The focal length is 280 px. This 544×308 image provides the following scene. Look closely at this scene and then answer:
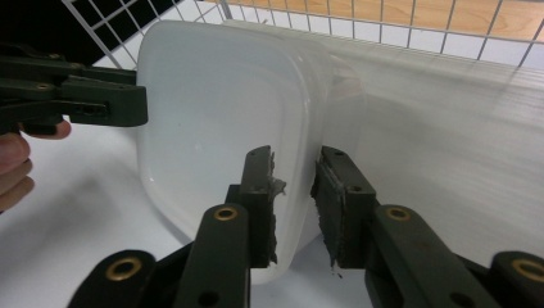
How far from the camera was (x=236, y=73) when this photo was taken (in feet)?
0.405

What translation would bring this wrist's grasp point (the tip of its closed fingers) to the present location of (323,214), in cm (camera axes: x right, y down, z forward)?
(0.8, 1.3, -2.3)

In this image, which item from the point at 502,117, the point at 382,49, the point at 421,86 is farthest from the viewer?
the point at 382,49

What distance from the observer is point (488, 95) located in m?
0.185

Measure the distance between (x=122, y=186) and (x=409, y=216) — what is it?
24.4cm

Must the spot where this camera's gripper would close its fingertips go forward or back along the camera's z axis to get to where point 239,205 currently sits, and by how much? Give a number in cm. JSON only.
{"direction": "back", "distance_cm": 4.3}

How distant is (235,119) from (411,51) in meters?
0.177

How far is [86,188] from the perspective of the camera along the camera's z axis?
25.7 centimetres

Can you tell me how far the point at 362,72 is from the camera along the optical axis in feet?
0.754

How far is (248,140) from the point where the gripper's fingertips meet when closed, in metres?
0.029

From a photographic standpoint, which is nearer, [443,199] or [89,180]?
[443,199]

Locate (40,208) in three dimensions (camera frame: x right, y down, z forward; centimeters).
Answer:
(-21.4, 5.1, 25.6)

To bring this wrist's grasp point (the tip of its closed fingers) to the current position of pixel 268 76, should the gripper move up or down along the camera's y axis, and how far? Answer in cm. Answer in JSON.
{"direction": "up", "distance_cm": 3.6}

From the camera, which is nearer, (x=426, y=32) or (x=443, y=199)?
(x=443, y=199)

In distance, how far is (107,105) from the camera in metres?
0.149

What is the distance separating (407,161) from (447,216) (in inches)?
1.54

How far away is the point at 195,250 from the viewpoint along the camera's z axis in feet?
0.184

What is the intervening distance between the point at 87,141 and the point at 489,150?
0.353 metres

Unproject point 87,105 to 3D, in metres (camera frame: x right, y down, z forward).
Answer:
(-0.097, -0.025, 0.147)

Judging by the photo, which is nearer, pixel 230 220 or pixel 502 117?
pixel 230 220

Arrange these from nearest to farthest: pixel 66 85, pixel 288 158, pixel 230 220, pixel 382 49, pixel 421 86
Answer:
pixel 230 220 < pixel 288 158 < pixel 66 85 < pixel 421 86 < pixel 382 49

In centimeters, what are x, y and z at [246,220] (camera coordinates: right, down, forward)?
(-0.6, 1.5, 6.5)

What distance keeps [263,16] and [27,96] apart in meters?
0.283

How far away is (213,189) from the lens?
16.6 centimetres

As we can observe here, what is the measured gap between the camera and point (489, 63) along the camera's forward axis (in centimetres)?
20.0

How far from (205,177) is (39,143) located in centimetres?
27.6

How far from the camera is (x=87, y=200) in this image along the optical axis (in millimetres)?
247
